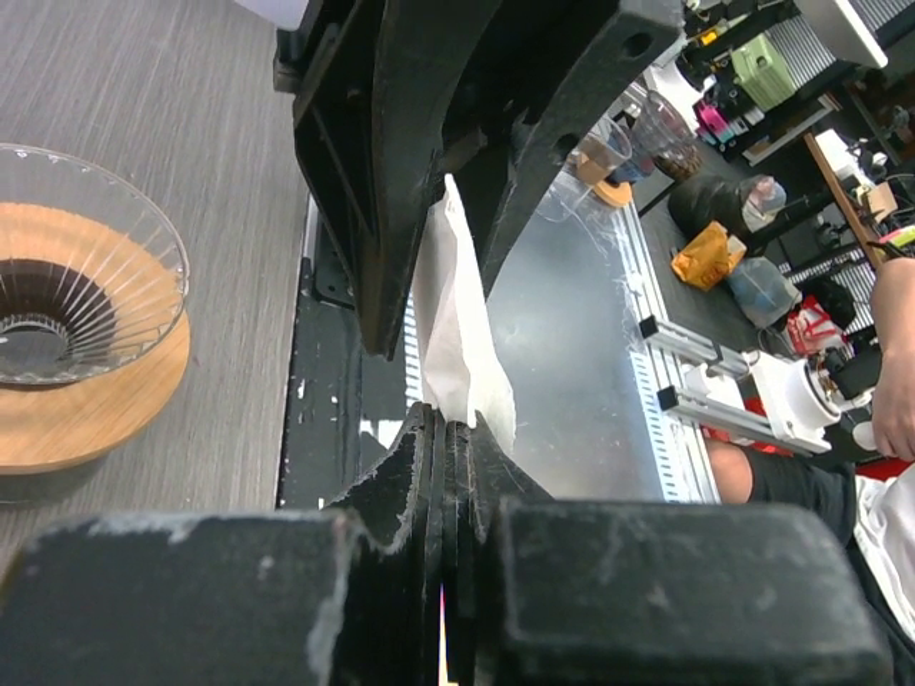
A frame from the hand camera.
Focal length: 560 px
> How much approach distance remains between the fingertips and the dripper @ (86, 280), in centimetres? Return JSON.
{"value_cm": 9.7}
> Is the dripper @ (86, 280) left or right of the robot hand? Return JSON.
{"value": "left"}
